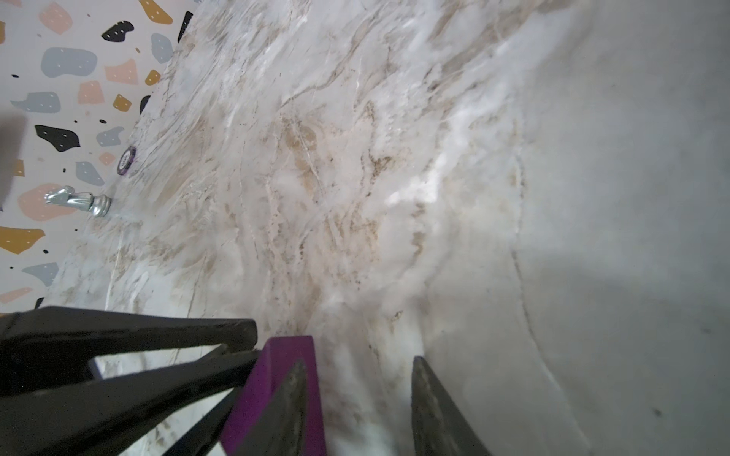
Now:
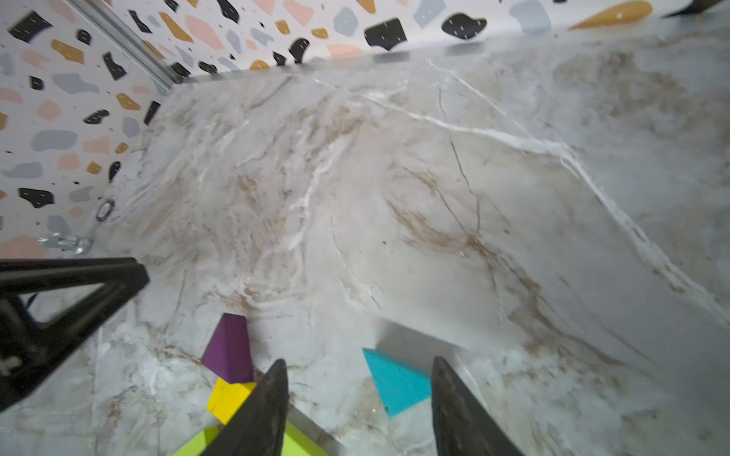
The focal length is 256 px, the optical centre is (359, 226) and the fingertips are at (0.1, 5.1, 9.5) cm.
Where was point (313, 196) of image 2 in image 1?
[450, 179]
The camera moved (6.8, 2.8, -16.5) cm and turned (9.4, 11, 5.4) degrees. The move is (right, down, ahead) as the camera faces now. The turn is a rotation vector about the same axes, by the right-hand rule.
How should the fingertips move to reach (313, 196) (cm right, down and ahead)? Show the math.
In image 1: (450, 179)
Lens distortion: small
With the camera's turn undone = (450, 179) rotated by (-9.4, -11, -5.4) degrees = (394, 217)
Disparity in x = 394 - 313 = 81 px
Pixels from centre = 394 - 359 = 35 px
Depth = (focal length * move right - pixels from centre * move ahead) / disparity = (256 * 6.8 - 35 * (-16.5)) / 81 = (1740.8 - (-577.5)) / 81 = 2318.3 / 81 = 28.6 cm
Right of the camera: about -5.2 cm
Down from the camera: about -3.1 cm
From the fingertips = (right, down, depth) - fingertips = (-5.2, -3.1, 28.6) - (0.1, 5.1, 9.5) = (-5.3, -8.2, 19.1) cm
Between the fingers? no
